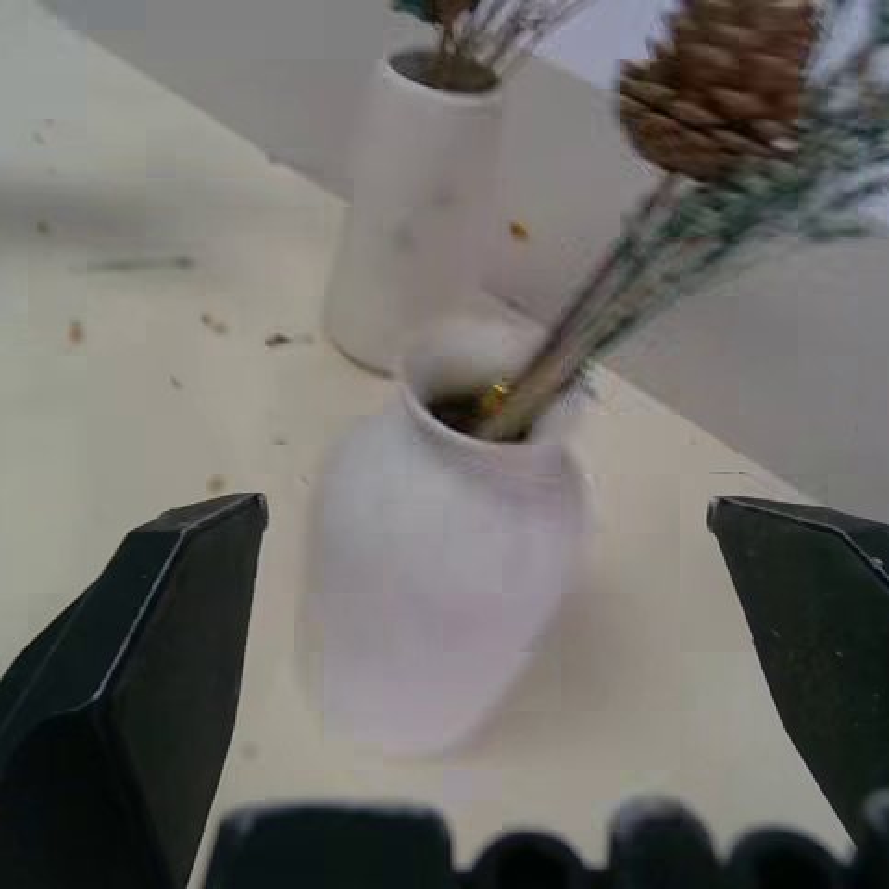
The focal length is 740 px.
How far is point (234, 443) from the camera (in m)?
0.327
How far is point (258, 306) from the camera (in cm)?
39.7
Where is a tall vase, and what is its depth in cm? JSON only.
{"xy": [428, 143], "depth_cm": 29.3}
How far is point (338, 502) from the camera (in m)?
0.188
